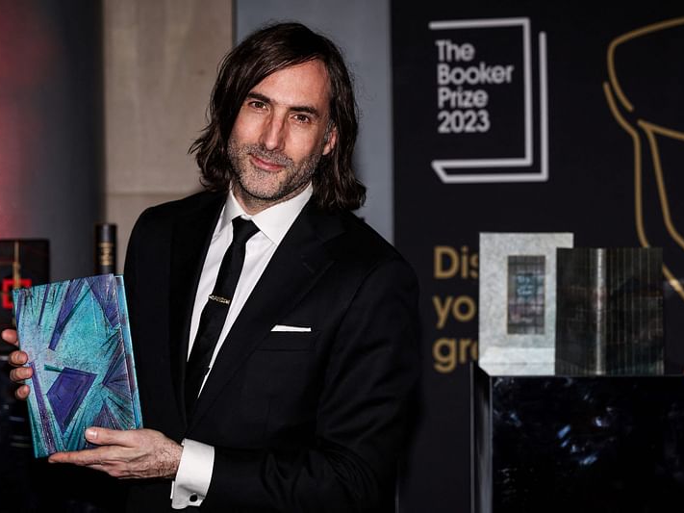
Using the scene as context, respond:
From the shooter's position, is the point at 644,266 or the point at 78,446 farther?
the point at 644,266

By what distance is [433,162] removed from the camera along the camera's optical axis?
3.89 m

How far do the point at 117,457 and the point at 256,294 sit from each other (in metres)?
0.47

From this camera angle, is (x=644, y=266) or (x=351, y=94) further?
(x=644, y=266)

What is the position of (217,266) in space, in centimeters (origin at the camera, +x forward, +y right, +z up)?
(206, -31, -2)

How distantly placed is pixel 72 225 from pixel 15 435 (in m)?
1.07

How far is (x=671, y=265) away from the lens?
380 centimetres

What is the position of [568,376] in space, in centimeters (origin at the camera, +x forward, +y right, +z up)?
(308, 83, -44)

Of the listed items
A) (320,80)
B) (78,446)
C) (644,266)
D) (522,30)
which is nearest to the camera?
(78,446)

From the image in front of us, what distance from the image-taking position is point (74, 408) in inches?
69.7

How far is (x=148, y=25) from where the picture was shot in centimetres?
411

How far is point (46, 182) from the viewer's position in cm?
391

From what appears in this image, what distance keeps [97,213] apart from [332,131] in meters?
2.21

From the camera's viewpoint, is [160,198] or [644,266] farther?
[160,198]

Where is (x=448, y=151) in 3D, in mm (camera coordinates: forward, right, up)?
(3882, 497, 488)

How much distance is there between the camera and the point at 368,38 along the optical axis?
12.9 feet

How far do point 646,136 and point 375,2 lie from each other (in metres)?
1.39

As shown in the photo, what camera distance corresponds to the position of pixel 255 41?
2044 mm

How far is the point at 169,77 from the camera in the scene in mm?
4103

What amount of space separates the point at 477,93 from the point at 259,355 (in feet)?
7.77

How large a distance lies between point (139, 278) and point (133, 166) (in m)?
2.14

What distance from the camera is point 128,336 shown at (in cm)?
180

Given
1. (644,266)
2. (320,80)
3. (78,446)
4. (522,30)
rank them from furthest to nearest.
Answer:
(522,30)
(644,266)
(320,80)
(78,446)
